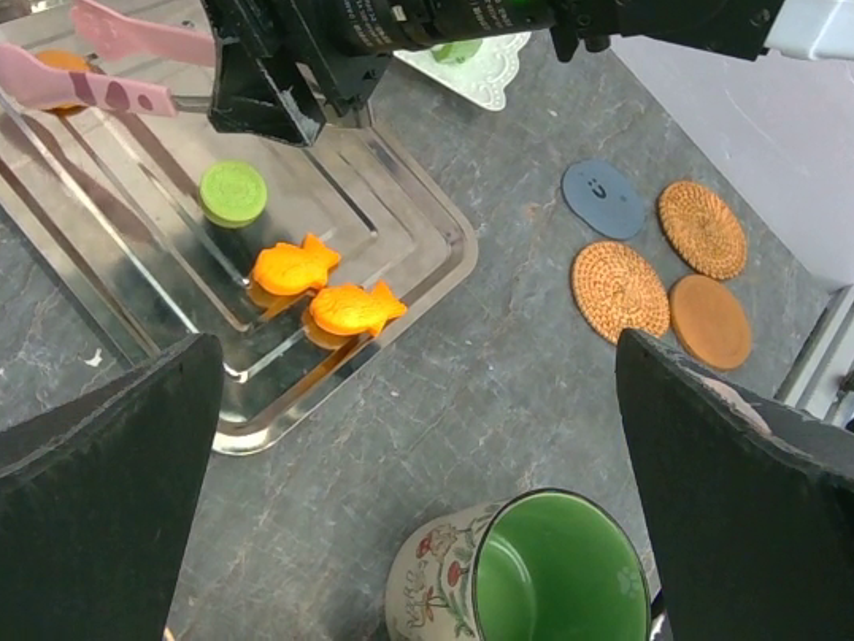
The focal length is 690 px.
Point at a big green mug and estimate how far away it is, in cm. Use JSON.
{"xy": [519, 570], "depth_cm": 42.2}
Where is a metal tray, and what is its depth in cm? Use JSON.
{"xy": [89, 173], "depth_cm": 43.1}
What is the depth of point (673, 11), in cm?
23.3
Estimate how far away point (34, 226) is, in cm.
39.6
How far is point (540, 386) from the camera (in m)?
0.508
